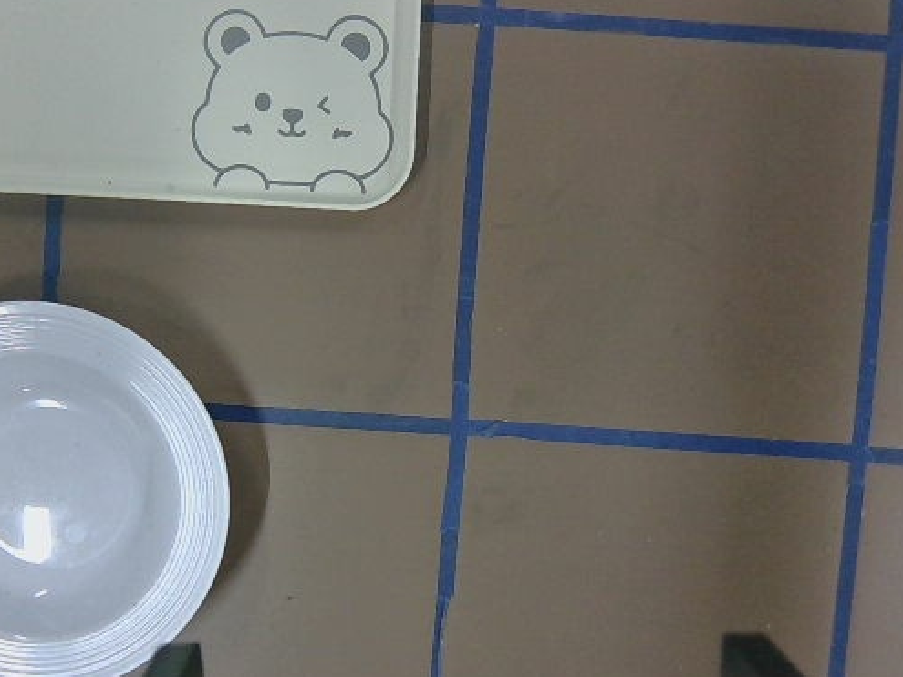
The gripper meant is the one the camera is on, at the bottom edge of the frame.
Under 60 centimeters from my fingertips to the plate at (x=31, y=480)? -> Yes.
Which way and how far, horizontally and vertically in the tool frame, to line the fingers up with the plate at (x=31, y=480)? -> Left: 22.6 centimeters / down: 5.5 centimeters.
